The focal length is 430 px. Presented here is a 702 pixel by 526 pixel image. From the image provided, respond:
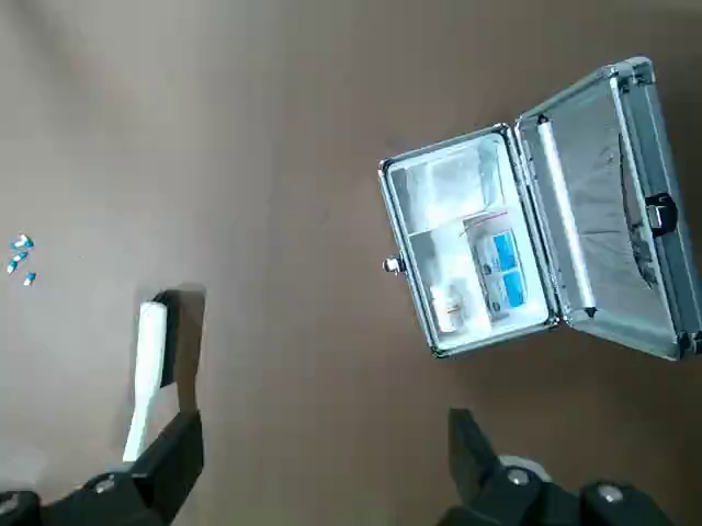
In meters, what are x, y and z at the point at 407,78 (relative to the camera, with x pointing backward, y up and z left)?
(-0.599, 0.265, -0.078)

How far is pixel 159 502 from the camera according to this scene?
0.111 metres

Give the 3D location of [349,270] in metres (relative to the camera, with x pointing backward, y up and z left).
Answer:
(-0.632, -0.008, 0.005)

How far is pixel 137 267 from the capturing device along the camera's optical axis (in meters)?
0.646

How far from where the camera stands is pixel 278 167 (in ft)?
2.036

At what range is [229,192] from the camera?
0.628 metres

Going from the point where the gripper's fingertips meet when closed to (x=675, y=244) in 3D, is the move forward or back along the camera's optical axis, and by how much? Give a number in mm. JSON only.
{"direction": "forward", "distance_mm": 192}

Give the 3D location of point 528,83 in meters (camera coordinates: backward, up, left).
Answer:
(-0.593, 0.255, -0.247)

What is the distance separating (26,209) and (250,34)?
0.432m

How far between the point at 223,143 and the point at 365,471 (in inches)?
21.56

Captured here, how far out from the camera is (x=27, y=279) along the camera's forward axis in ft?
2.152

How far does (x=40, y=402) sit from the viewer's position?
2.218 feet

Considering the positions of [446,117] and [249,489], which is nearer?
[446,117]

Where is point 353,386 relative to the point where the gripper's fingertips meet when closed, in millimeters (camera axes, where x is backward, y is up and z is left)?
(-494, -131, -11)

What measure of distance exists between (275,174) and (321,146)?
7.9 cm

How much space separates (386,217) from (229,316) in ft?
0.920

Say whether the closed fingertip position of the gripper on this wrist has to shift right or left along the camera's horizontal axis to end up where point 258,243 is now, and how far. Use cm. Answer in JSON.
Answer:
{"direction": "left", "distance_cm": 13.2}

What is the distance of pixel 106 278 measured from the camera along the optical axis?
65.0 centimetres

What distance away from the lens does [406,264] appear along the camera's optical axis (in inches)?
20.30

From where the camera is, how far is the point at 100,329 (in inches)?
25.95

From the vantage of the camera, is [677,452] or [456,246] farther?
[677,452]

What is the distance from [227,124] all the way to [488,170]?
37.4 centimetres

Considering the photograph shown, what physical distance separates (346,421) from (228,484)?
0.721 ft

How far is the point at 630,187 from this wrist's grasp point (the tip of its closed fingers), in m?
0.357

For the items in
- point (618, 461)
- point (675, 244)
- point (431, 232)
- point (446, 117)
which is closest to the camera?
point (675, 244)

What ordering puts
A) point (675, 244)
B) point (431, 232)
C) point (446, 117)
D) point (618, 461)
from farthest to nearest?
point (618, 461)
point (446, 117)
point (431, 232)
point (675, 244)

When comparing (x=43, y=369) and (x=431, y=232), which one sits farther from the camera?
(x=43, y=369)
